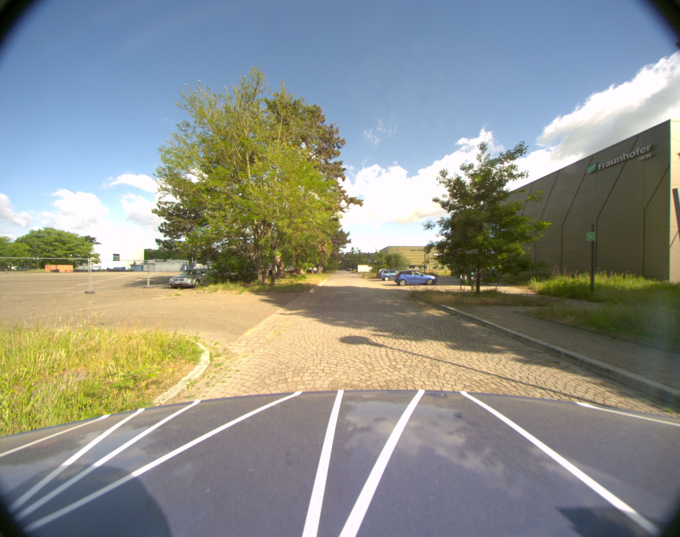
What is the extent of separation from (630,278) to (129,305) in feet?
88.8

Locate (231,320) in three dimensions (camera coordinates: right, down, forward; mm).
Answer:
(-3519, 1582, 7651)

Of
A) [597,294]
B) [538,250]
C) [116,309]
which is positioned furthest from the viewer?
[538,250]

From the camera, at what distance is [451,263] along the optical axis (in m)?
11.4

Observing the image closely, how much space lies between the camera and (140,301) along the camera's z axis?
12.0m

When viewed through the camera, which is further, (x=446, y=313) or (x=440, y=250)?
(x=440, y=250)

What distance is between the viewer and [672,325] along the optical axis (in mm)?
4683

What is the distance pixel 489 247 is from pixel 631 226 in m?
14.4

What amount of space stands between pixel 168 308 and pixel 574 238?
2817 cm

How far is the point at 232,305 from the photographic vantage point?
1045cm

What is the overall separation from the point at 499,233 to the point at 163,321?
14562mm

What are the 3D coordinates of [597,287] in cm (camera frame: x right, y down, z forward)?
(1347, 86, 1256)

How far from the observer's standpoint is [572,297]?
39.0ft

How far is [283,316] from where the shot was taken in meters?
8.63

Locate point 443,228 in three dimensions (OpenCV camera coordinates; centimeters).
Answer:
(492, -204, 1153)

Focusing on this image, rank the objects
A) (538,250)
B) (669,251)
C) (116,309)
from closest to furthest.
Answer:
(116,309), (669,251), (538,250)

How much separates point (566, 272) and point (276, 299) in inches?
938

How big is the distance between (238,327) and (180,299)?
8252 millimetres

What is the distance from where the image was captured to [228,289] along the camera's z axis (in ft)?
49.0

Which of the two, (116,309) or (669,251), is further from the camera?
(669,251)

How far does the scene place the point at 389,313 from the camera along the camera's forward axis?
886 cm

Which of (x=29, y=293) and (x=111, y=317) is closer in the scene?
(x=111, y=317)

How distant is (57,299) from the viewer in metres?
11.9
